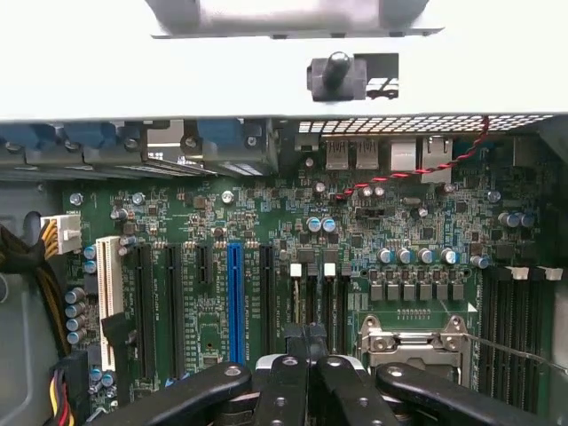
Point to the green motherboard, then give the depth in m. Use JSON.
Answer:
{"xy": [267, 223], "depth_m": 0.227}

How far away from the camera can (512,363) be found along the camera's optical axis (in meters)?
0.228

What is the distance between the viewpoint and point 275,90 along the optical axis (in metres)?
0.075

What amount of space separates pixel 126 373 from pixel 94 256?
0.079 meters

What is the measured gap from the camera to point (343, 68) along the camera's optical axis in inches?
2.64

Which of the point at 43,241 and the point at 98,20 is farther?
the point at 98,20

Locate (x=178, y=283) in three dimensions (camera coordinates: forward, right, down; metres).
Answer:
(0.225, -0.067, 0.043)

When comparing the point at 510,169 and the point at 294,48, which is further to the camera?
the point at 510,169

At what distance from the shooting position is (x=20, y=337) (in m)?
0.204

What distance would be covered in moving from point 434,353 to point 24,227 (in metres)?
0.267

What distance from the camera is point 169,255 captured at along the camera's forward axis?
220mm

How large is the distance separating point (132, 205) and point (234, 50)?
0.591ft

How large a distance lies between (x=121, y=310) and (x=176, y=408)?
172 millimetres

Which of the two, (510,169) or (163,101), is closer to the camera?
(163,101)

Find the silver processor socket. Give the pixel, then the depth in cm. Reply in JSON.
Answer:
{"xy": [416, 341], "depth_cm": 22.7}

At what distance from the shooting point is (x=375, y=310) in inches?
9.04

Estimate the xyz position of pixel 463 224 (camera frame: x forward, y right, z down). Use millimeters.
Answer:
(224, 117, 5)

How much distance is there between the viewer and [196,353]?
0.770 feet

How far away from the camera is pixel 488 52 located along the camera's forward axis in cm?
7.2
